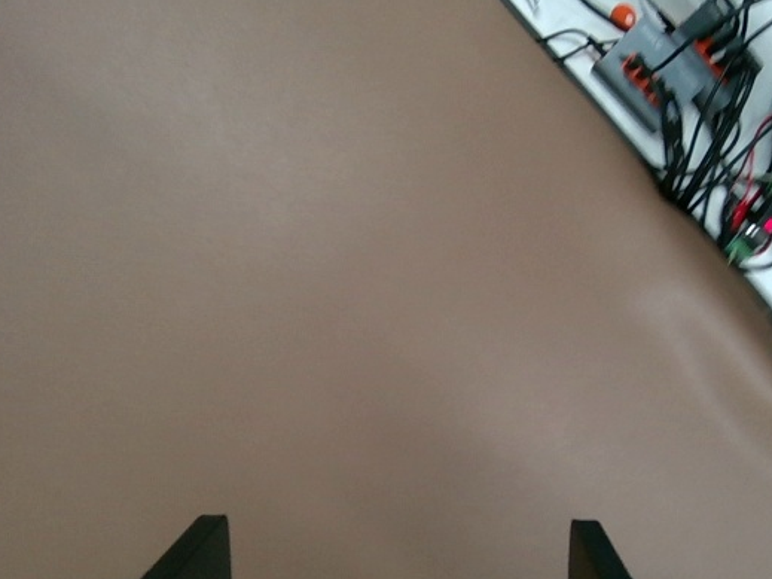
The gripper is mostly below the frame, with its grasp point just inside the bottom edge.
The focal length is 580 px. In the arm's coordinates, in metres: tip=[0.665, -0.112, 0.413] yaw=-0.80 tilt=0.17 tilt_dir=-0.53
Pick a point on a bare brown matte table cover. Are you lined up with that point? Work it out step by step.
Bare brown matte table cover: at (329, 299)
Where the gripper would land: (361, 382)
Offset right in the image ≈ -0.029 m
Offset up in the image ≈ 0.082 m
Image right, in the arm's axes = (cos(yaw), sin(yaw)) = (cos(-0.80), sin(-0.80)) = (0.697, -0.717)
Image up, in the arm's axes = (-sin(yaw), cos(yaw)) = (0.717, 0.697)
Move = offset right × image right + offset up × image up = -0.029 × (0.697, -0.717) + 0.082 × (0.717, 0.697) = (0.039, 0.078) m
Target = tip + move = (0.665, -0.112) + (0.039, 0.078) = (0.704, -0.034) m
Distance to move = √(0.039² + 0.078²) = 0.087 m
Lined up (within 0.02 m)? 0.087 ≥ 0.02, so no
